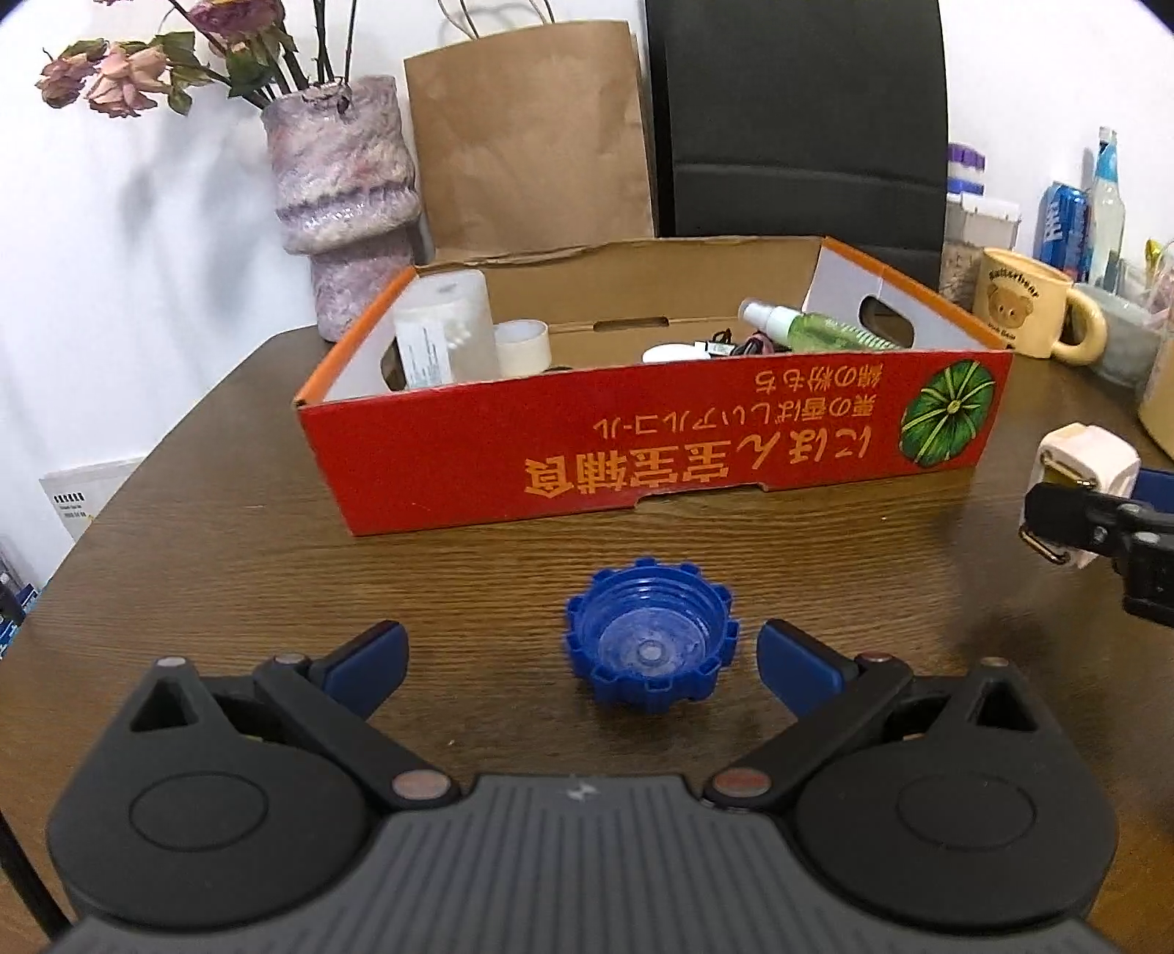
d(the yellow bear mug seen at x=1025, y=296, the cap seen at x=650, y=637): 44.2 cm
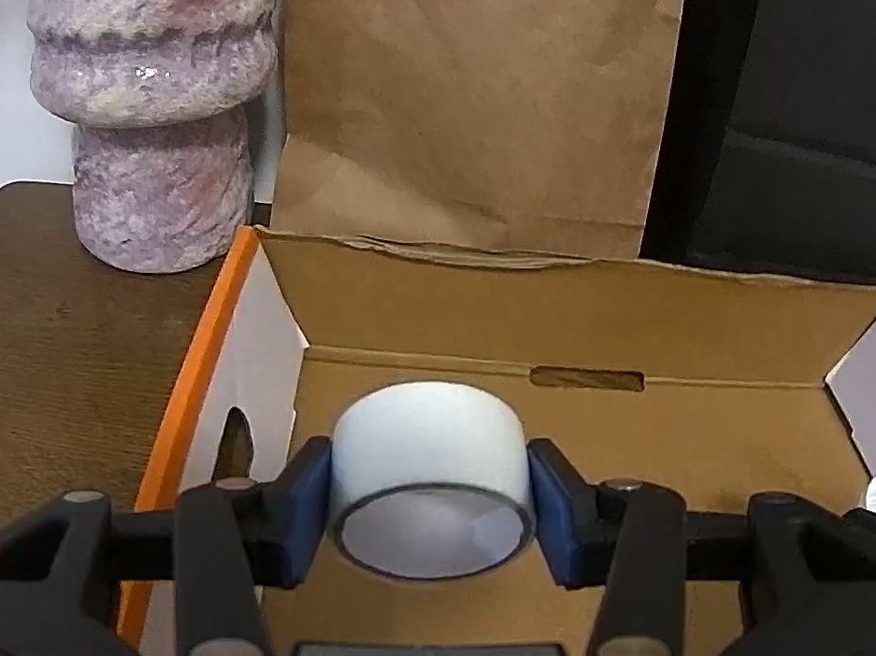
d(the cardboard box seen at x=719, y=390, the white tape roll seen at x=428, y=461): 26.1 cm
